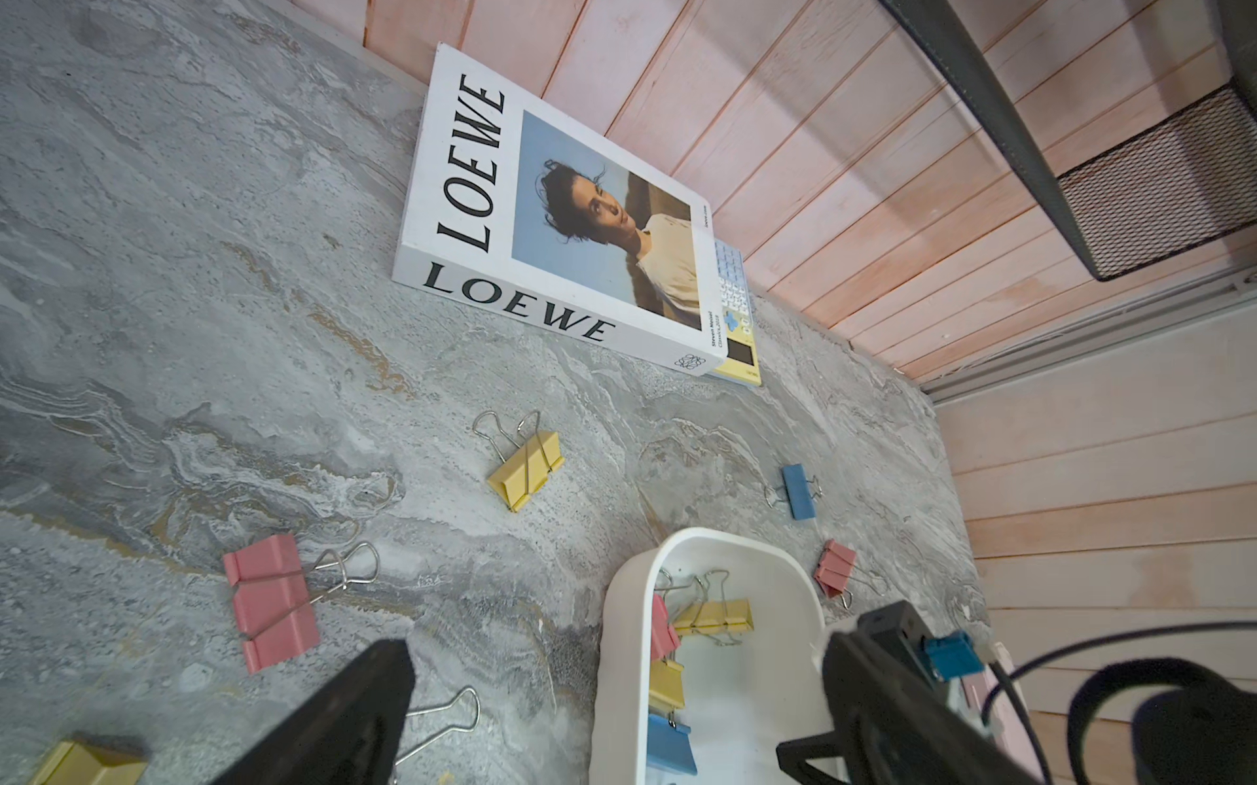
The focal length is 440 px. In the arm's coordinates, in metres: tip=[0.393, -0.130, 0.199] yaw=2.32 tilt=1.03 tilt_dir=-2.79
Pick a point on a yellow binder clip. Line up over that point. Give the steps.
Yellow binder clip: pixel (521, 475)
Going straight down, the gripper lands at: (427, 636)
Error right in the picture ≈ 0.037 m
Error up in the picture ≈ 0.083 m
Picture right, in the arm's axes = (cos(yaw), sin(yaw)) = (cos(2.32), sin(2.32)) = (-0.681, 0.732)
Picture up, in the arm's axes = (-sin(yaw), cos(yaw)) = (-0.732, -0.681)
Move = error right × picture right + error up × picture up = 0.037 × (-0.681, 0.732) + 0.083 × (-0.732, -0.681) = (-0.086, -0.029) m
Target = tip + move = (0.393, -0.130) + (-0.086, -0.029) = (0.307, -0.159) m
Length of the move = √((-0.086)² + (-0.029)²) = 0.091 m
Already lined up (within 0.02 m)? 0.091 ≥ 0.02, so no
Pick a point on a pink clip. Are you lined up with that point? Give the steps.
Pink clip: pixel (835, 565)
Going straight down, the gripper lands at: (427, 636)
Error right in the picture ≈ 0.362 m
Error up in the picture ≈ 0.053 m
Picture right, in the arm's axes = (cos(yaw), sin(yaw)) = (cos(2.32), sin(2.32)) = (-0.681, 0.732)
Picture up, in the arm's axes = (-sin(yaw), cos(yaw)) = (-0.732, -0.681)
Move = error right × picture right + error up × picture up = 0.362 × (-0.681, 0.732) + 0.053 × (-0.732, -0.681) = (-0.285, 0.229) m
Target = tip + move = (0.393, -0.130) + (-0.285, 0.229) = (0.108, 0.099) m
Length of the move = √((-0.285)² + 0.229²) = 0.366 m
Lined up (within 0.02 m)? 0.366 ≥ 0.02, so no
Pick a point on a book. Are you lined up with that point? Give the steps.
Book: pixel (552, 233)
Going straight down, the gripper lands at: (427, 636)
Error right in the picture ≈ 0.032 m
Error up in the picture ≈ 0.245 m
Picture right, in the arm's axes = (cos(yaw), sin(yaw)) = (cos(2.32), sin(2.32)) = (-0.681, 0.732)
Picture up, in the arm's axes = (-sin(yaw), cos(yaw)) = (-0.732, -0.681)
Move = error right × picture right + error up × picture up = 0.032 × (-0.681, 0.732) + 0.245 × (-0.732, -0.681) = (-0.201, -0.143) m
Target = tip + move = (0.393, -0.130) + (-0.201, -0.143) = (0.192, -0.273) m
Length of the move = √((-0.201)² + (-0.143)²) = 0.247 m
Lined up (within 0.02 m)? 0.247 ≥ 0.02, so no
